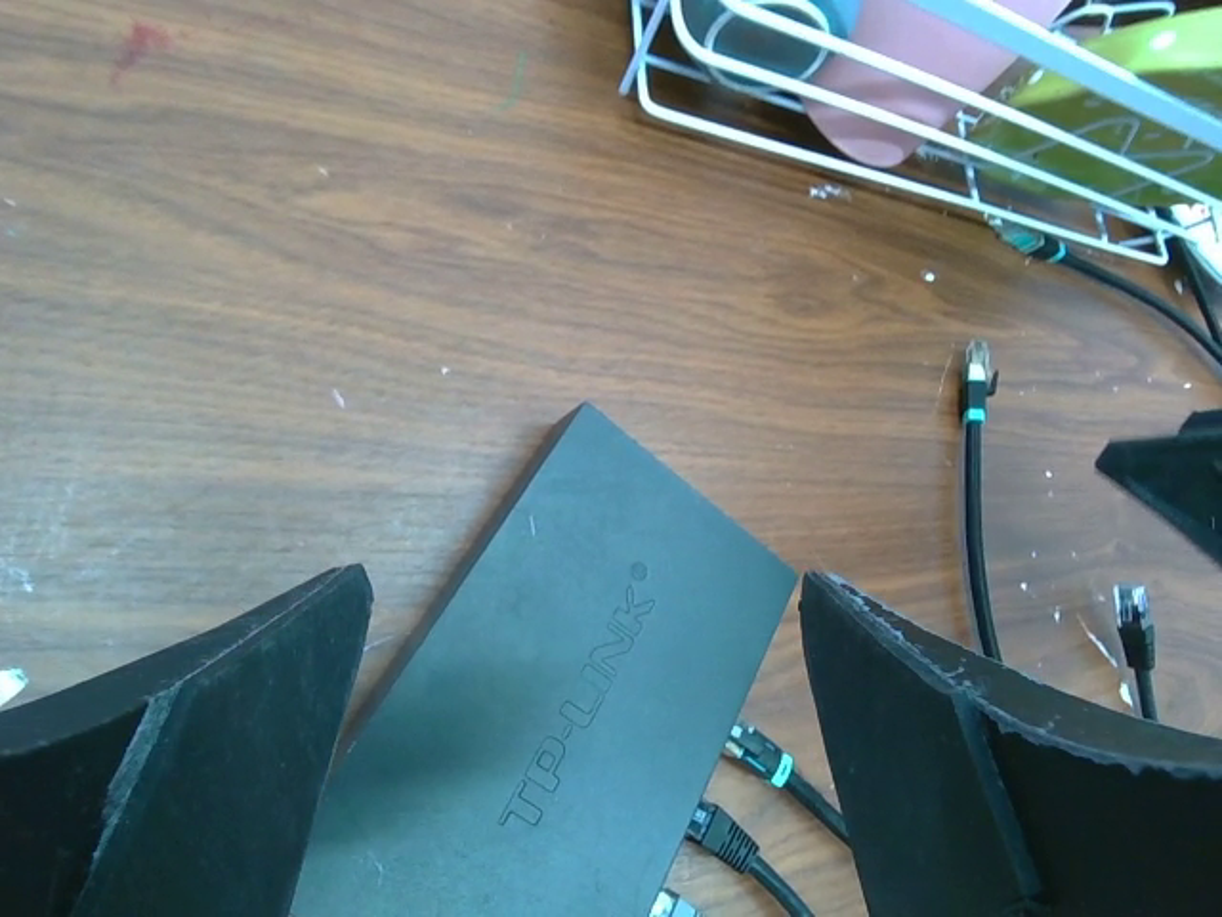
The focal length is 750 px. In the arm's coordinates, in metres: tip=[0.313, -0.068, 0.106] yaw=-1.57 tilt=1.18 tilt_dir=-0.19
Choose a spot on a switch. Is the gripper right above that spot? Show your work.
Switch: at (573, 707)
Going straight down, the gripper lands at: (484, 618)
Offset right in the image: about 0.029 m
Offset up in the image: about -0.024 m
Image right, in the arm's axes = (cos(yaw), sin(yaw)) = (cos(-1.57), sin(-1.57)) = (0.001, -1.000)
Image up, in the arm's axes = (-sin(yaw), cos(yaw)) = (1.000, 0.001)
Move = offset right * image right + offset up * image up = 0.029 * (0.001, -1.000) + (-0.024) * (1.000, 0.001) = (-0.024, -0.029) m
Goal = tip + move = (0.313, -0.068) + (-0.024, -0.029) = (0.289, -0.097) m
Distance to move = sqrt((-0.024)^2 + (-0.029)^2) = 0.038 m
Lined up (within 0.02 m)? 0.038 >= 0.02, so no
